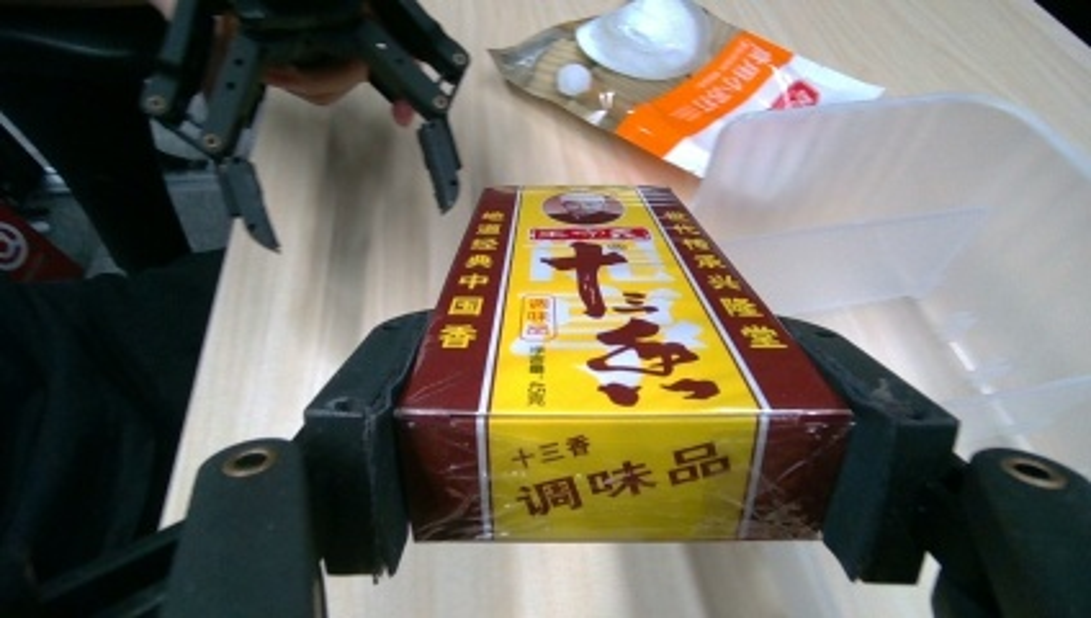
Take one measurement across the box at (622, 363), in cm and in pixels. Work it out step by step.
True span ~ 5.3 cm
Endpoints: (418, 363), (809, 363)
Apparent span = 809 - 418 = 391 px
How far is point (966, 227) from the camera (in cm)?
24.5
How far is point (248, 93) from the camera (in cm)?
22.5
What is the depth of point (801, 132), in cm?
22.9
